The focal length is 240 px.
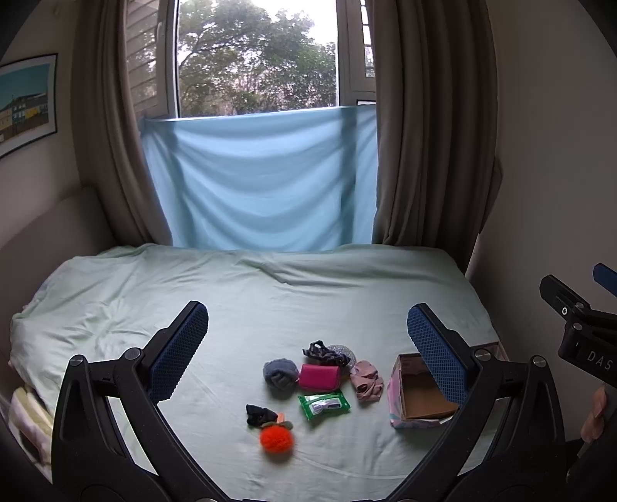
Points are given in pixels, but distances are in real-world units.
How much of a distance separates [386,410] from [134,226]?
1.493m

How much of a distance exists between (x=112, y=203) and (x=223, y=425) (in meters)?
1.323

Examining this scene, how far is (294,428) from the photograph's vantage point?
450mm

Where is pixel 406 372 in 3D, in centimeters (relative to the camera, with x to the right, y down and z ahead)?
(26.1, 34.5, 52.1)

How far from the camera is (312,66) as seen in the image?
2.923ft

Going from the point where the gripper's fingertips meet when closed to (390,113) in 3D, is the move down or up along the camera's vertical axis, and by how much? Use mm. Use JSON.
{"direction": "up", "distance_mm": 497}

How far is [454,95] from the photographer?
26.58 inches

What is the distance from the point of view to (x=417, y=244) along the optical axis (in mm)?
1035

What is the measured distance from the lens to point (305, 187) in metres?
1.130

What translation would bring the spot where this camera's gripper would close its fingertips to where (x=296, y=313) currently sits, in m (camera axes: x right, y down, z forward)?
(-0.038, 0.218, 0.675)

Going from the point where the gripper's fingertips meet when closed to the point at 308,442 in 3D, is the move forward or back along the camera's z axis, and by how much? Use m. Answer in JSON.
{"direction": "forward", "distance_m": 0.284}

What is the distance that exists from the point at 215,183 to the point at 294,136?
46.9 centimetres

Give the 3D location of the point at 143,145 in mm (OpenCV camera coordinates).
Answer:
(-930, -547, 1026)

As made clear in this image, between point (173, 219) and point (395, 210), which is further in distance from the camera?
point (173, 219)

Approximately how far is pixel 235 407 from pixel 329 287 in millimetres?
565

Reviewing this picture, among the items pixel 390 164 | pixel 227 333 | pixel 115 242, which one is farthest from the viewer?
pixel 115 242

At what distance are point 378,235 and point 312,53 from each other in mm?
916

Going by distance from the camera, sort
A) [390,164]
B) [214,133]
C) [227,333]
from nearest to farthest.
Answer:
[227,333], [390,164], [214,133]

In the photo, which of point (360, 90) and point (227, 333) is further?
point (360, 90)

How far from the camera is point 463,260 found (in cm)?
99.6

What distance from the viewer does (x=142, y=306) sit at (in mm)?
800

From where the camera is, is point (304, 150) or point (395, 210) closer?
point (395, 210)

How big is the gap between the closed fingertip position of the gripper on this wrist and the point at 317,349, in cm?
55.3

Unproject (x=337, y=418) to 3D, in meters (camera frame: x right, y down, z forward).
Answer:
(0.075, 0.442, 0.470)

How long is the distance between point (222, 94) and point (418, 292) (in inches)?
50.10

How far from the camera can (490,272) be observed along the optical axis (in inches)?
32.06

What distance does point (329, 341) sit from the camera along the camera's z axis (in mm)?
693
